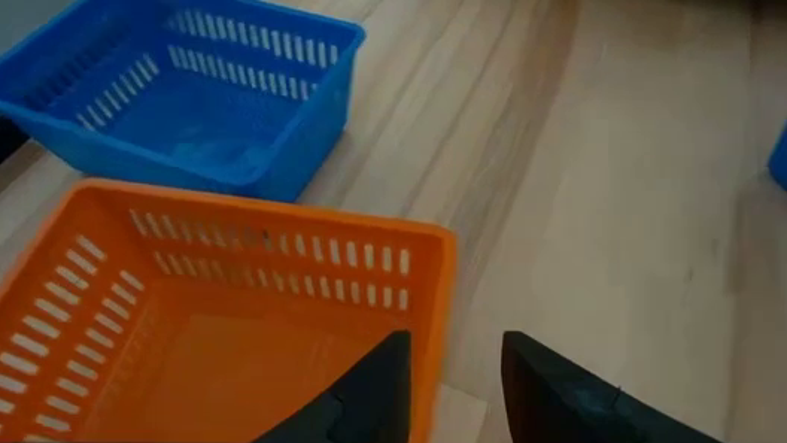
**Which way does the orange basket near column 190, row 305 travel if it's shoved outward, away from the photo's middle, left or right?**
left

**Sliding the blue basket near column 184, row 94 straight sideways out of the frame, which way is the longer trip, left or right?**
right

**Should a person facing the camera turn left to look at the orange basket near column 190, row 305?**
no

